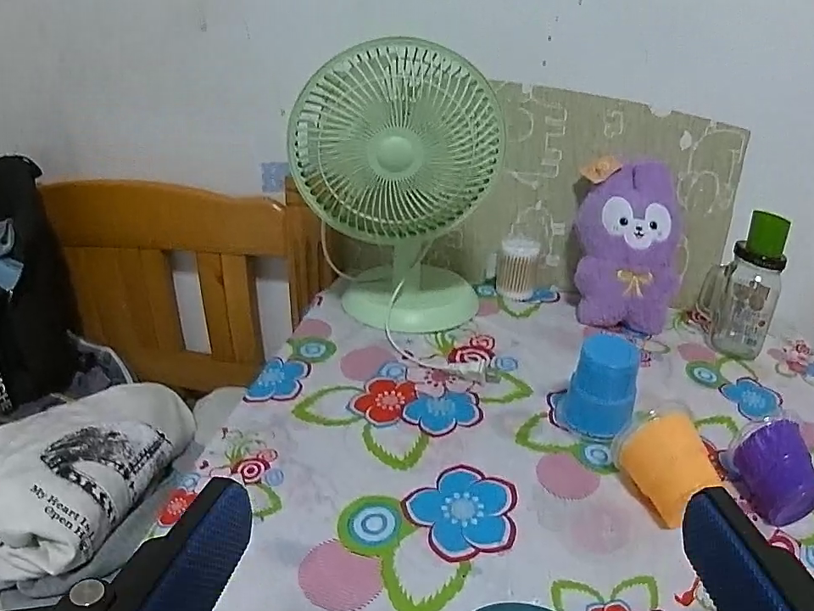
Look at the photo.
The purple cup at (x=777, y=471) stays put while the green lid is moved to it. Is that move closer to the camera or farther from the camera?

Closer.

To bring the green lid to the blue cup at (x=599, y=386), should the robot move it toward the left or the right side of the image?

Left.

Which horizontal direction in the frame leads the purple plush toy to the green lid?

Right.

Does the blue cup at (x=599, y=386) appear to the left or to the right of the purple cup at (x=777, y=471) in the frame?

Left.

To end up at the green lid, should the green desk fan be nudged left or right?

Right.

